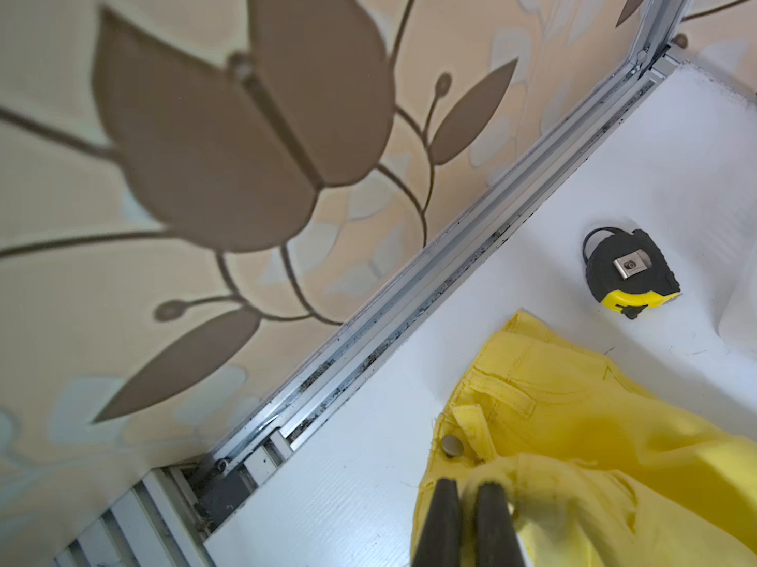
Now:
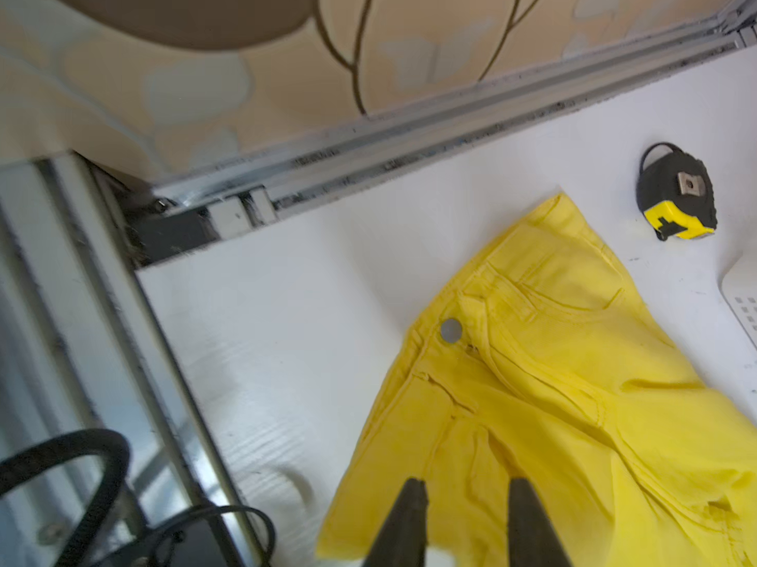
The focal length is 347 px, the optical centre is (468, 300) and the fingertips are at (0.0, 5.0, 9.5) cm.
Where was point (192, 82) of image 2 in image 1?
[205, 395]
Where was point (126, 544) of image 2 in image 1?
out of view
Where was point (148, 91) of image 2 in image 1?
[180, 417]
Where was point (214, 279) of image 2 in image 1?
[259, 524]
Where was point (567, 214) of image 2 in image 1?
[530, 323]
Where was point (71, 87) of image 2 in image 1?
[135, 445]
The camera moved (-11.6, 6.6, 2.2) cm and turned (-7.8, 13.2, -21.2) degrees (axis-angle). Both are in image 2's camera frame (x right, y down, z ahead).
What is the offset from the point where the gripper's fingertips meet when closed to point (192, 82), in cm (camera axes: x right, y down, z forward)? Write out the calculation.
Match in image 1: (205, 395)
Lens distortion: small
Corrected for the turn = (205, 395) rotated by (7.8, -13.2, 21.2) degrees = (41, 222)
Disparity in x = 41 − 192 = -151 px
Pixels from centre = 41 − 468 = -427 px
Depth = (focal length × move right − pixels from centre × move ahead) / disparity = (347 × (-11.6) − (-427) × 2.2) / (-151) = (-4025.2 − (-939.4)) / (-151) = -3085.8 / (-151) = 20.4 cm
Right of the camera ≈ -16.3 cm
Down from the camera ≈ -12.0 cm
From the fingertips = (right, down, depth) − fingertips = (-16.3, -12.0, 20.4) − (0.0, 5.0, 9.5) = (-16.3, -17.0, 10.9) cm
Would the fingertips close on that exact spot? no
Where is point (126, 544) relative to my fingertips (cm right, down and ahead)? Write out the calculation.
Match in image 1: out of view, so can't triangulate
Depth ≈ 19.0 cm
Right of the camera ≈ -18.8 cm
Down from the camera ≈ 12.5 cm
From the fingertips = (right, down, depth) − fingertips = (-18.8, 12.5, 19.0) − (0.0, 5.0, 9.5) = (-18.8, 7.5, 9.5) cm
Would the fingertips close on that exact spot? no
